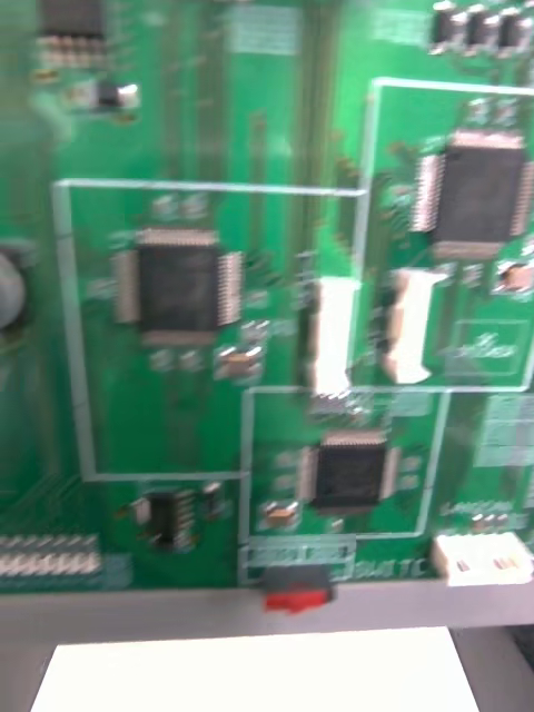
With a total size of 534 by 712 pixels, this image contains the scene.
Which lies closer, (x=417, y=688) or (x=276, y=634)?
(x=276, y=634)

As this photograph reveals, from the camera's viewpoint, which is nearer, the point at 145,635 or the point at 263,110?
the point at 263,110

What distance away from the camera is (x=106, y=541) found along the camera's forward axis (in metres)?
0.06

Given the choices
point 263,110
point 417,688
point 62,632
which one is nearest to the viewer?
point 263,110

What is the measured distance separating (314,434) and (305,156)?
0.03 m

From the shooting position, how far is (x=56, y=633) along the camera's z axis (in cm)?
6.6

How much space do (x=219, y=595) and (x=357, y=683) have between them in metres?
0.23

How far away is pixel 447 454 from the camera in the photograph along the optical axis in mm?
61

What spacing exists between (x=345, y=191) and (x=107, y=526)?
53mm

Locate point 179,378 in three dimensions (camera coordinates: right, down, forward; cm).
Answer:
(-1.0, 0.3, 5.4)

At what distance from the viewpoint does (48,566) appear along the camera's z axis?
0.203ft

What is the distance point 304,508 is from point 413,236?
39 mm

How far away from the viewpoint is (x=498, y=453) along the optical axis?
0.202 feet

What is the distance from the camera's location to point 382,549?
0.215 feet

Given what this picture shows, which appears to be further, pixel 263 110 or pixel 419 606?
pixel 419 606

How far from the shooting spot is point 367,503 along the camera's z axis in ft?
0.20

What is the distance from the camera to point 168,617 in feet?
0.22

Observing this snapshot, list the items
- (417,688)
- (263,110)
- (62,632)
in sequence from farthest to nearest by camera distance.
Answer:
(417,688), (62,632), (263,110)

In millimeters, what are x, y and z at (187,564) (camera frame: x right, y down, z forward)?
(-11, 30, 64)

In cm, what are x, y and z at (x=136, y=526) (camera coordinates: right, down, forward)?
(-1.7, 2.4, 6.1)

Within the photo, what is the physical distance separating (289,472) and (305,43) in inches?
1.97

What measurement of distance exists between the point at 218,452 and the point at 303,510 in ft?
0.05

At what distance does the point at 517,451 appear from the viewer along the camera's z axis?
0.202 ft
